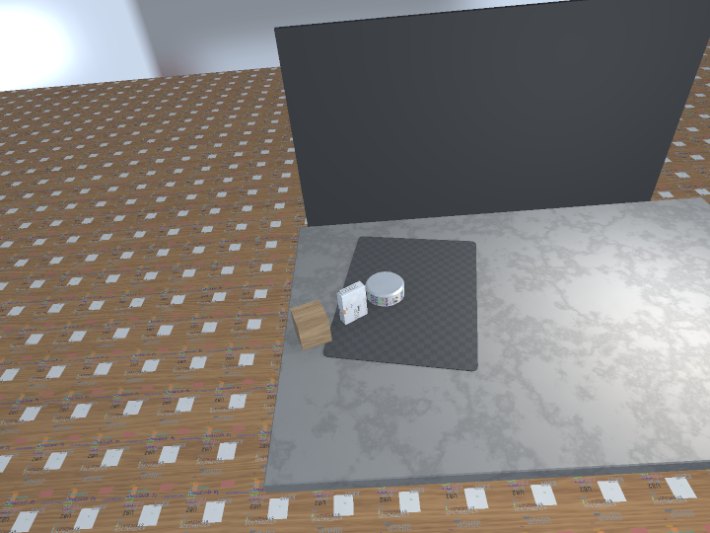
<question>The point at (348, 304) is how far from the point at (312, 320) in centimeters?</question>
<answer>8.6 centimetres</answer>
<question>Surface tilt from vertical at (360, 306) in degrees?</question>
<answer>0°</answer>
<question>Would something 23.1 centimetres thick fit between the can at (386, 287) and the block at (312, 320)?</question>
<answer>no</answer>
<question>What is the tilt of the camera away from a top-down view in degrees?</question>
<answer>52°</answer>
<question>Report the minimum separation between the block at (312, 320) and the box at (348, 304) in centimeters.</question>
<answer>3.5 centimetres</answer>
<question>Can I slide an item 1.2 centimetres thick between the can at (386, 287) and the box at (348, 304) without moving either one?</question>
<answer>yes</answer>
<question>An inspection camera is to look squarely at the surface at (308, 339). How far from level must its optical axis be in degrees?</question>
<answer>0°</answer>
